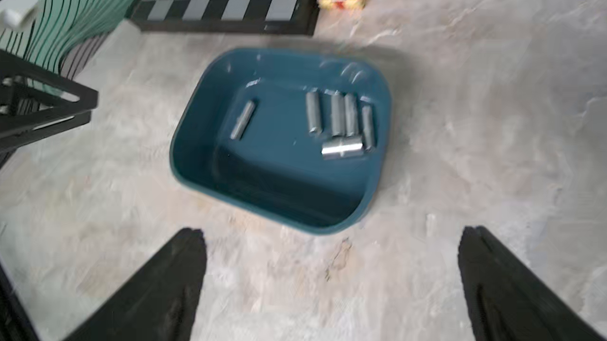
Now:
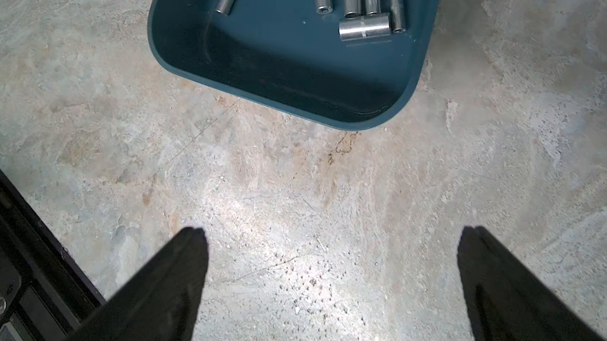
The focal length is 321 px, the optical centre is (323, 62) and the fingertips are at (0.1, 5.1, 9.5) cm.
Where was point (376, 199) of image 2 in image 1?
[370, 316]
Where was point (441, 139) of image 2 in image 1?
[424, 250]
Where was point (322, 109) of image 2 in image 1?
[307, 218]
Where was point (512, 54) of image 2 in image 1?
[475, 167]
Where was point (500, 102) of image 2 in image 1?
[471, 212]
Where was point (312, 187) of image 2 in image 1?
[311, 306]
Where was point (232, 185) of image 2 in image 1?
[237, 308]
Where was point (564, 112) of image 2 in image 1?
[526, 219]
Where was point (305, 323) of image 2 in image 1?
out of view
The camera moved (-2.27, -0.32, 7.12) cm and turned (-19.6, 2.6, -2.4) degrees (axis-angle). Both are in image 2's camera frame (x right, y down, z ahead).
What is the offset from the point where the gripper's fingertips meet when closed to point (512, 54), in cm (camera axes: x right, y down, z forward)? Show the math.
Match in image 1: (475, 167)
Lens distortion: small
Without the rotation = (475, 167) rotated by (19.6, -2.6, 2.4) degrees = (448, 58)
Shift in x = 448 - 512 = -64 px
Pixels from centre = 448 - 323 = 125 px
Depth = (focal length * move right - pixels from centre * move ahead) / shift = (321 * (-2.27) - 125 * 7.12) / (-64) = (-728.67 - 890) / (-64) = -1618.67 / (-64) = 25.3 cm
Right of the camera = (x - centre x) * depth / focal length = (512 - 323) * 25.3 / 321 = 14.9 cm
Down from the camera = (y - centre y) * depth / focal length = (54 - 62) * 25.3 / 321 = -0.6 cm
From the fingertips = (right, down, depth) - fingertips = (14.9, -0.6, 25.3) - (0.1, 5.1, 9.5) = (14.8, -5.7, 15.8) cm
Between the fingers? no
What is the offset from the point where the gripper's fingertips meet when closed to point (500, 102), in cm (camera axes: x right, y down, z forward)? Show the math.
Match in image 1: (471, 212)
Lens distortion: small
Without the rotation = (471, 212) rotated by (19.6, -2.6, 2.4) degrees = (438, 96)
Shift in x = 438 - 500 = -62 px
Pixels from centre = 438 - 323 = 115 px
Depth = (focal length * move right - pixels from centre * move ahead) / shift = (321 * (-2.27) - 115 * 7.12) / (-62) = (-728.67 - 818.8) / (-62) = -1547.47 / (-62) = 25.0 cm
Right of the camera ~ 13.8 cm
Down from the camera ~ 2.9 cm
From the fingertips = (right, down, depth) - fingertips = (13.8, 2.9, 25.0) - (0.1, 5.1, 9.5) = (13.7, -2.2, 15.5) cm
Between the fingers? no
